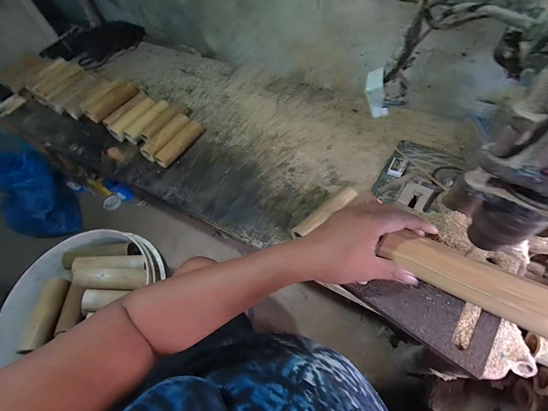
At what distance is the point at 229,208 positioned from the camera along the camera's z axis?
697 mm

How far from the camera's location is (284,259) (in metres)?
0.290

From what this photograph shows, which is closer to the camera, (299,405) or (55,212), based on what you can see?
(299,405)

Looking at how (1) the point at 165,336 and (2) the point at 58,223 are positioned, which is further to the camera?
(2) the point at 58,223

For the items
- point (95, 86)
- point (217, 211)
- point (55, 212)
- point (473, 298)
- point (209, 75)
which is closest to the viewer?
point (473, 298)

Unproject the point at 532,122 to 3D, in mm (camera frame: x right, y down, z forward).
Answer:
(138, -45, 139)

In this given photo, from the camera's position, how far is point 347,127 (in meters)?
0.847

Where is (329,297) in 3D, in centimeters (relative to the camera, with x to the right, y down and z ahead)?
(22.0, 36.3, 102.8)

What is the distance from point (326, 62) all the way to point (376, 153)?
401 millimetres

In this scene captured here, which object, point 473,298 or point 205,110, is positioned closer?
point 473,298

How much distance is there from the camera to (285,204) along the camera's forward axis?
681 mm

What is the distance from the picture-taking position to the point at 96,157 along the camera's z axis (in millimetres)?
901

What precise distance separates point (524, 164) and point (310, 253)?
187 millimetres

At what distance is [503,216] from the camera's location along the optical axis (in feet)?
0.654

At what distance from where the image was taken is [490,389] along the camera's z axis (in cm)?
63.1

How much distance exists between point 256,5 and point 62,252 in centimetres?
101.2

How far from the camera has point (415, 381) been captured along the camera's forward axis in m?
0.838

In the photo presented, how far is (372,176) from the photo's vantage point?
0.722 metres

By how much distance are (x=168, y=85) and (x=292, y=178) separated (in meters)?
0.693

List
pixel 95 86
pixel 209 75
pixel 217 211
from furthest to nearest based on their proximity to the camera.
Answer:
1. pixel 209 75
2. pixel 95 86
3. pixel 217 211

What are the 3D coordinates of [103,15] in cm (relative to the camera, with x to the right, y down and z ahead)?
(-84.5, -93.9, 128.1)

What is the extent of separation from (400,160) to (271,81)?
59.4 centimetres

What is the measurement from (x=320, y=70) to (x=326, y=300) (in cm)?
87.4
